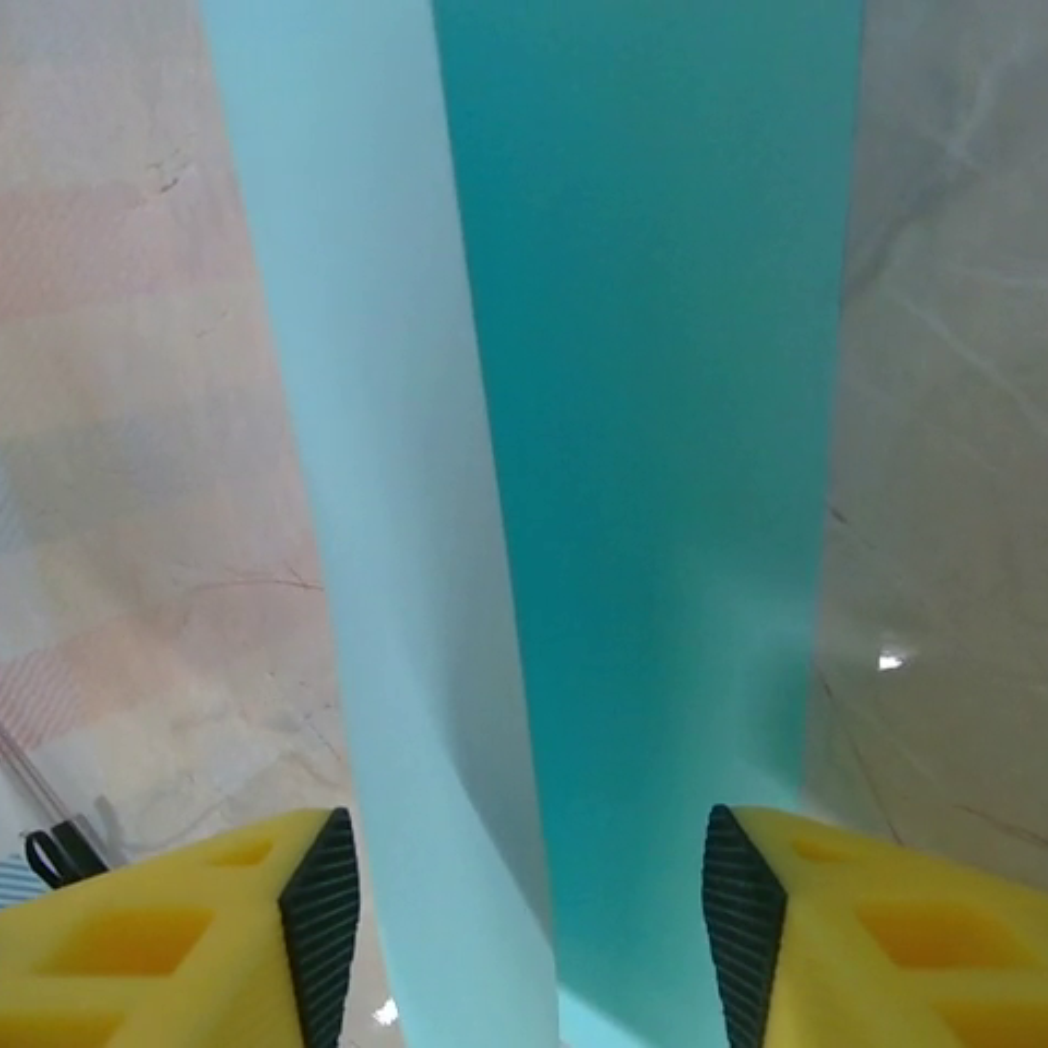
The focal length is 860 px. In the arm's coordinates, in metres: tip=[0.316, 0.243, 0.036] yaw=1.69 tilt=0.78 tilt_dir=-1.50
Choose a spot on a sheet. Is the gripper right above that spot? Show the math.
Sheet: pixel (658, 437)
Where the gripper would land: (676, 735)
Offset right in the image ≈ -0.005 m
Offset up in the image ≈ 0.040 m
Image right, in the arm's axes = (cos(yaw), sin(yaw)) = (cos(1.69), sin(1.69)) = (-0.119, 0.993)
Image up, in the arm's axes = (-sin(yaw), cos(yaw)) = (-0.993, -0.119)
Move = offset right · image right + offset up · image up = -0.005 · (-0.119, 0.993) + 0.040 · (-0.993, -0.119) = (-0.039, -0.010) m
Target = tip + move = (0.316, 0.243) + (-0.039, -0.010) = (0.277, 0.233) m
Distance to move = √((-0.039)² + (-0.010)²) = 0.040 m
Lined up (within 0.02 m)? 0.040 ≥ 0.02, so no
